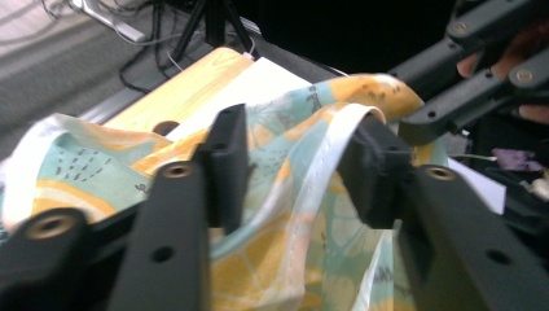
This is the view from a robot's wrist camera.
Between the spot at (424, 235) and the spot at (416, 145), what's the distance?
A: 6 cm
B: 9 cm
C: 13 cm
B

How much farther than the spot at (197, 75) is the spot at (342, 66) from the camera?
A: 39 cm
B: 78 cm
B

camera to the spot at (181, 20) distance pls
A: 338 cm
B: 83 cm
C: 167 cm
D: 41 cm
C

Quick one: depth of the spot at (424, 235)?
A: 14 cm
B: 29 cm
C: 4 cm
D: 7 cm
D

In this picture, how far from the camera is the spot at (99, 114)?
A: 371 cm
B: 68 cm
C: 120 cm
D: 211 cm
C

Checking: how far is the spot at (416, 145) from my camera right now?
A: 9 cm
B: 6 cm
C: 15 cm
C

